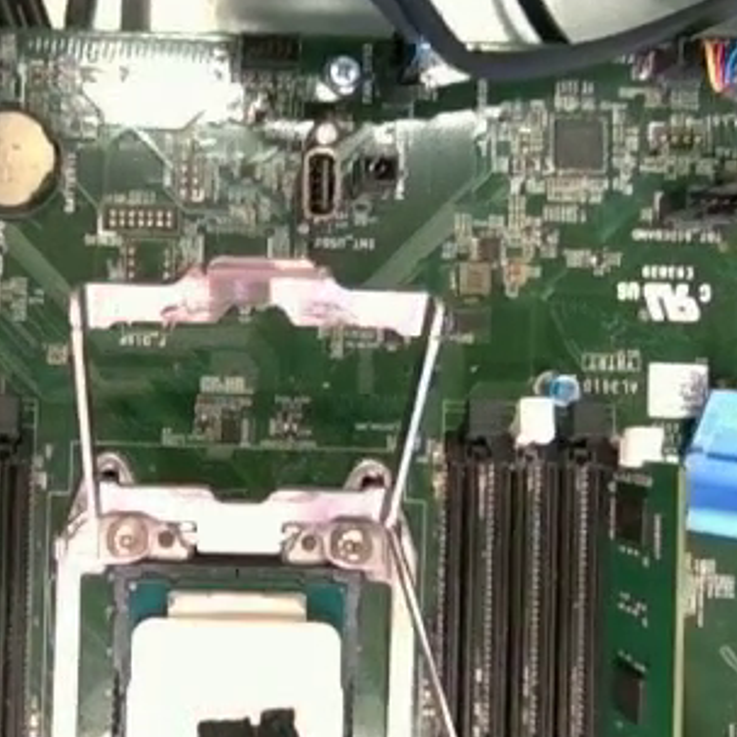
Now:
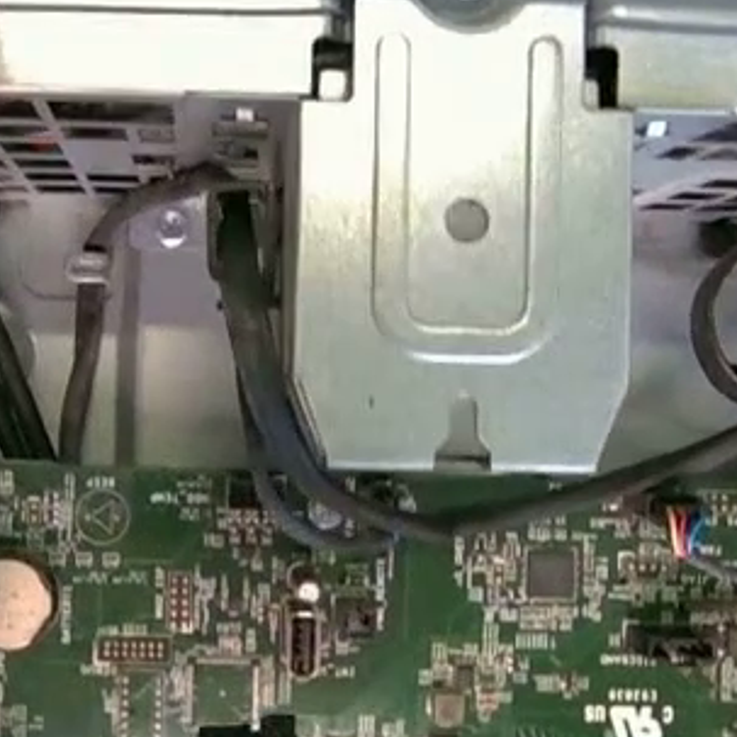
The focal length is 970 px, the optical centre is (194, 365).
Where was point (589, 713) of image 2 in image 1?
[622, 291]
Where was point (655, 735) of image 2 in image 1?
[692, 315]
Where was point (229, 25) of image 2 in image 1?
out of view
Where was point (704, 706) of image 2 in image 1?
out of view
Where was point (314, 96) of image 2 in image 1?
out of view
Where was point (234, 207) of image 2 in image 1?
out of view
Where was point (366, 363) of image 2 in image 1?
out of view
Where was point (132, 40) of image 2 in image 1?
out of view
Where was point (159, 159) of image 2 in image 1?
out of view
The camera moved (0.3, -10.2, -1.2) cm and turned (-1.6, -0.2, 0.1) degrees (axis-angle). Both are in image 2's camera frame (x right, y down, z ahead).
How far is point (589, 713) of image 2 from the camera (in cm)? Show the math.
In image 1: (622, 291)
Lens distortion: small
With the camera's turn undone = (622, 291) rotated by (1.6, 0.2, -0.1) degrees = (627, 263)
Shift in y = 263 - 713 = -450 px
Pixels from centre = 263 - 365 = -102 px
Depth = (focal length × move down - pixels from centre × move ahead) / shift = (970 × (-10.2) - (-102) × (-1.2)) / (-450) = (-9894 - 122.4) / (-450) = -10016.4 / (-450) = 22.3 cm
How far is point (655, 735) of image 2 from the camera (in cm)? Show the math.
In image 1: (692, 315)
Lens distortion: small
With the camera's turn undone = (692, 315) rotated by (1.6, 0.2, -0.1) degrees = (697, 287)
Shift in y = 287 - 735 = -448 px
Pixels from centre = 287 - 365 = -78 px
Depth = (focal length × move down - pixels from centre × move ahead) / shift = (970 × (-10.2) - (-78) × (-1.2)) / (-448) = (-9894 - 93.6) / (-448) = -9987.6 / (-448) = 22.3 cm
